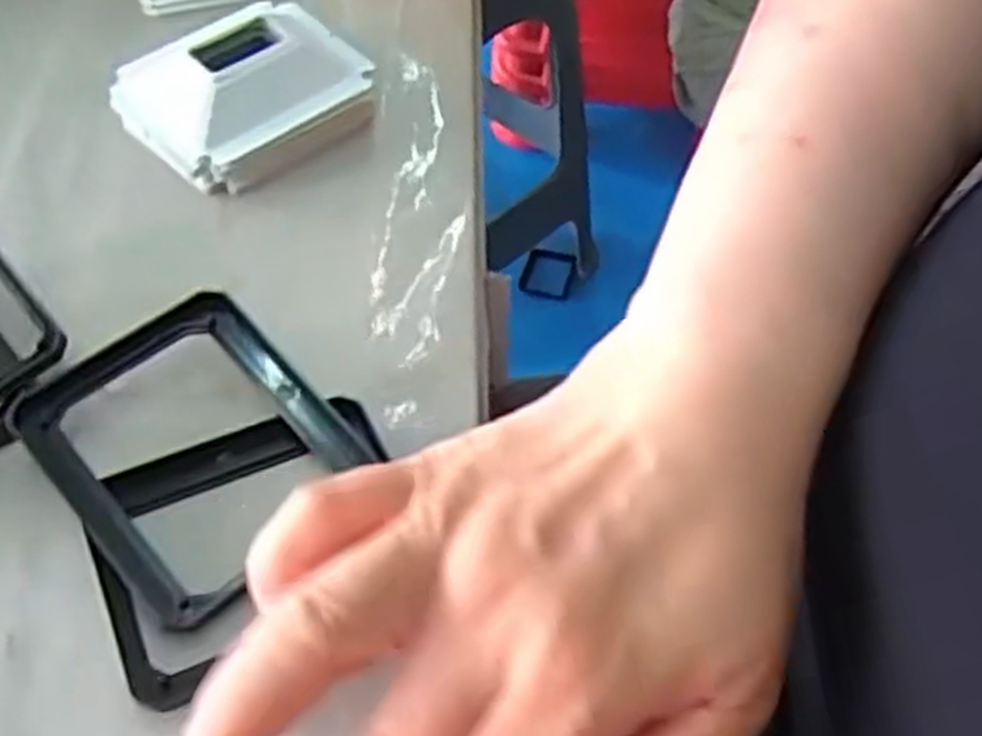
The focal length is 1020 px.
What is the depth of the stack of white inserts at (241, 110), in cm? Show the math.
Edges: (145, 148), (351, 45)
Actual size ≈ 8.2 cm
Size in pixels = √((351 - 145)² + (148 - 45)²) = 230 px
Depth = focal length × actual size / size in pixels = 1020 × 8.2 / 230 = 36.4 cm
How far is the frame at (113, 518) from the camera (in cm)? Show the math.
Edges: (25, 392), (221, 612)
Actual size ≈ 7.9 cm
Size in pixels = √((221 - 25)² + (612 - 392)²) = 295 px
Depth = focal length × actual size / size in pixels = 1020 × 7.9 / 295 = 27.3 cm
